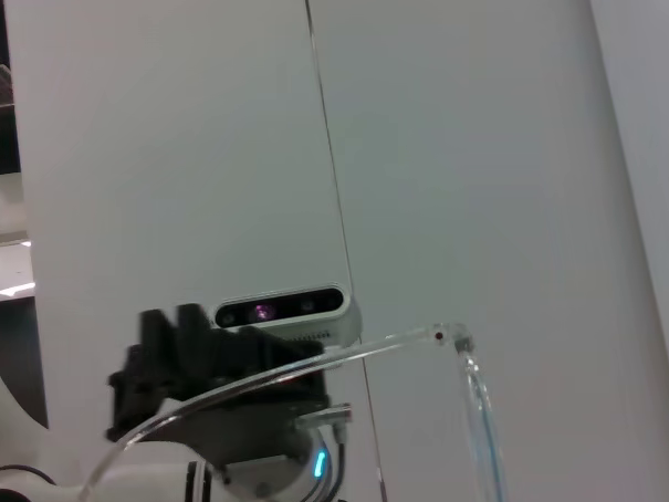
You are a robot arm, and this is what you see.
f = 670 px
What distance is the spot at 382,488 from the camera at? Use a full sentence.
The camera is separated from the spot at 382,488 by 0.82 metres.
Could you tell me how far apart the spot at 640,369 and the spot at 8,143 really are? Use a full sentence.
The real-world distance between the spot at 640,369 and the spot at 8,143 is approximately 3.88 metres.
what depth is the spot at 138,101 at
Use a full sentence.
The spot at 138,101 sits 0.86 metres from the camera.
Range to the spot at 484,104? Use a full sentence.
The distance between the lens and the spot at 484,104 is 0.87 metres.
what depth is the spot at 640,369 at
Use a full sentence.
From where the picture was taken, the spot at 640,369 is about 0.84 metres away.
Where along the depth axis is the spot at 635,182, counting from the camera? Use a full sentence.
The spot at 635,182 appears at a camera distance of 0.84 metres.
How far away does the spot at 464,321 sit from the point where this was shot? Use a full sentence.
In this image, the depth of the spot at 464,321 is roughly 0.84 metres.
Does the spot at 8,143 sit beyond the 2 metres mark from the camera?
Yes.
